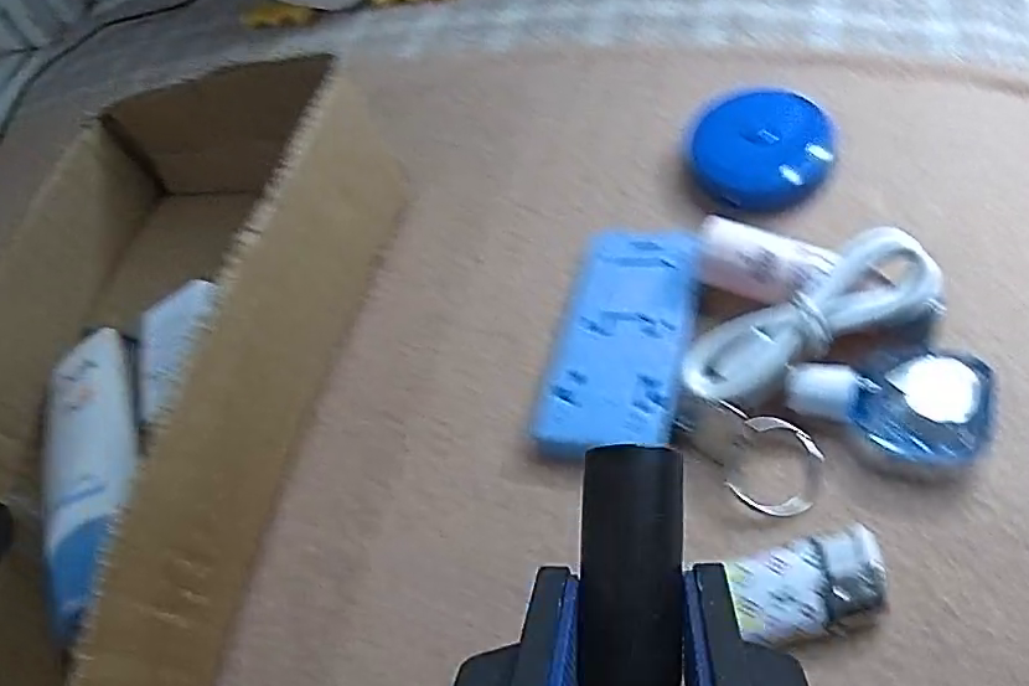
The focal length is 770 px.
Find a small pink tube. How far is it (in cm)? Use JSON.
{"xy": [756, 263], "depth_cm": 21.1}
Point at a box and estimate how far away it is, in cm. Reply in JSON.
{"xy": [291, 325], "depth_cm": 21.8}
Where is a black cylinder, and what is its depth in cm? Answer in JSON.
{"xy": [632, 598], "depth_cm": 11.5}
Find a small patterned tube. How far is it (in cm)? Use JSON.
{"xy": [812, 586], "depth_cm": 17.7}
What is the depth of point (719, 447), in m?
0.207
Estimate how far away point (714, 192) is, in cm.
24.3
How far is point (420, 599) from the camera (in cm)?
20.6
